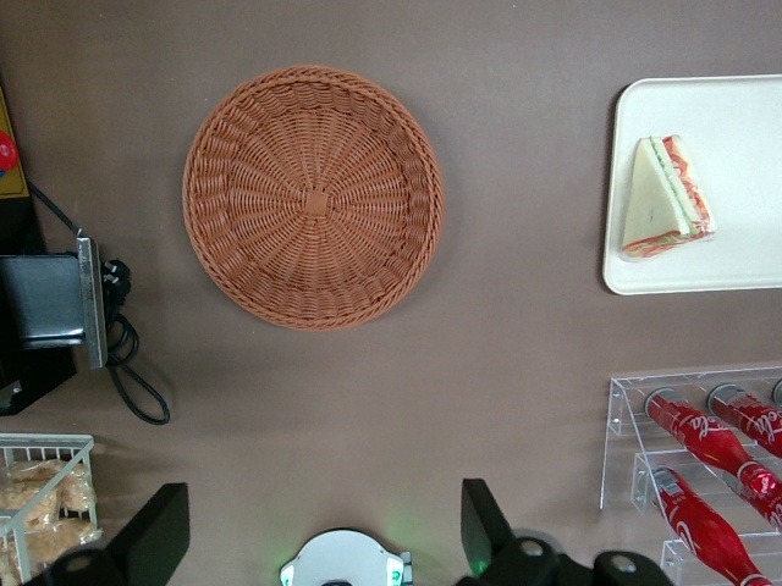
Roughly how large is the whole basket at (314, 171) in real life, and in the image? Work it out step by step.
True size ~ 29.2 cm
Edges: (312, 66), (312, 330)
Size in the image = 330 - 66 = 264 px
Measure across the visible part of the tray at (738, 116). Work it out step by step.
True size ~ 26.9 cm
Edges: (692, 78), (692, 291)
Size in the image = 291 - 78 = 213 px
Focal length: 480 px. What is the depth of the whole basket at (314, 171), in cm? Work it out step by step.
Depth = focal length * true size / size in the image = 480 * 29.2 / 264 = 53.1 cm
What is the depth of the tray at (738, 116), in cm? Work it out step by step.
Depth = focal length * true size / size in the image = 480 * 26.9 / 213 = 60.6 cm
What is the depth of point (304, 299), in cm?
58.1
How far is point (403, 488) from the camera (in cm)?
69.6
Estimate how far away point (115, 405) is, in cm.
64.0
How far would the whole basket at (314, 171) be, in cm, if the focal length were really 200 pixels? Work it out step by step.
Depth = focal length * true size / size in the image = 200 * 29.2 / 264 = 22.1 cm
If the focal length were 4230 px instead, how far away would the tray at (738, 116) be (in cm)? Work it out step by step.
Depth = focal length * true size / size in the image = 4230 * 26.9 / 213 = 534.2 cm
